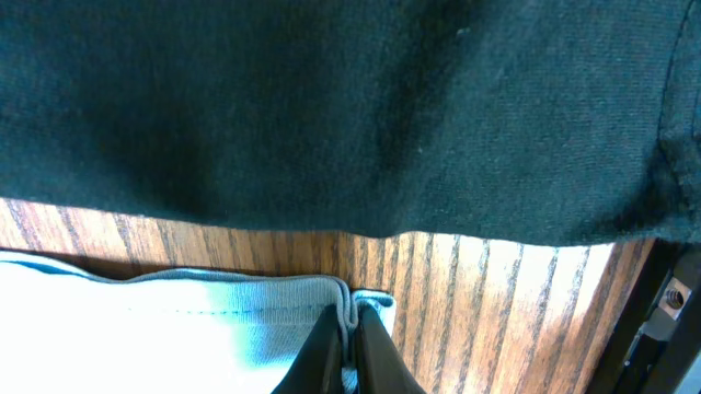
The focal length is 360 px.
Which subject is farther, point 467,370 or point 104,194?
point 467,370

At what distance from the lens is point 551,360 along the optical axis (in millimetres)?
107

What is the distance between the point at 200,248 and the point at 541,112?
0.08m

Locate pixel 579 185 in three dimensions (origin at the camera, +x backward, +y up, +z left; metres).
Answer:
(-0.068, 0.002, -0.045)

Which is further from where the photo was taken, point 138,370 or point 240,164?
point 138,370

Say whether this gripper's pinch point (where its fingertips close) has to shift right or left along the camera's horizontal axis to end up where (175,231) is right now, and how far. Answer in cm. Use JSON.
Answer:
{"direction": "left", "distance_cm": 4.0}

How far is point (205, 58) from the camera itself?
0.191 ft

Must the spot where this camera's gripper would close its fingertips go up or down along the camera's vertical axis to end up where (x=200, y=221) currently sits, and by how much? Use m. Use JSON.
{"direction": "up", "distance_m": 0.030}

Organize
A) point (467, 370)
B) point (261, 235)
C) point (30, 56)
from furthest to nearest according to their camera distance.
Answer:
point (467, 370) > point (261, 235) > point (30, 56)

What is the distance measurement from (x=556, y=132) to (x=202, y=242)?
0.259 feet

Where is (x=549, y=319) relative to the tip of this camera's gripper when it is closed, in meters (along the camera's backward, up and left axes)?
(-0.005, 0.000, -0.057)

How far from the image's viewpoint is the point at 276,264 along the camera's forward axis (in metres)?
0.09

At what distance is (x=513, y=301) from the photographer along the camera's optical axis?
96mm

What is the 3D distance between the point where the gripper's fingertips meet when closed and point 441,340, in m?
0.03

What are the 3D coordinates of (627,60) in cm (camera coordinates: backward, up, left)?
(-6.3, 2.4, -5.0)

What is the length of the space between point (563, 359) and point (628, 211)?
6.0cm

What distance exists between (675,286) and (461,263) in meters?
0.05

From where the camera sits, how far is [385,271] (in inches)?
3.57

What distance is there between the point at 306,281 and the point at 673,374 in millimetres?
93

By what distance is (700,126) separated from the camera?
0.228ft

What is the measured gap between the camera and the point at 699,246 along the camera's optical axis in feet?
0.27

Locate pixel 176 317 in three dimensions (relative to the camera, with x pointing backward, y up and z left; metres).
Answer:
(-0.091, -0.032, 0.044)

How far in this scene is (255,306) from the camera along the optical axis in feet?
0.30

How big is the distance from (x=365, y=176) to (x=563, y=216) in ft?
0.14

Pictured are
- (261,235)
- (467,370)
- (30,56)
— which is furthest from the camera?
(467,370)

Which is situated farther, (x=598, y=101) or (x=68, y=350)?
(x=68, y=350)

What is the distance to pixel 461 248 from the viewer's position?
89 mm
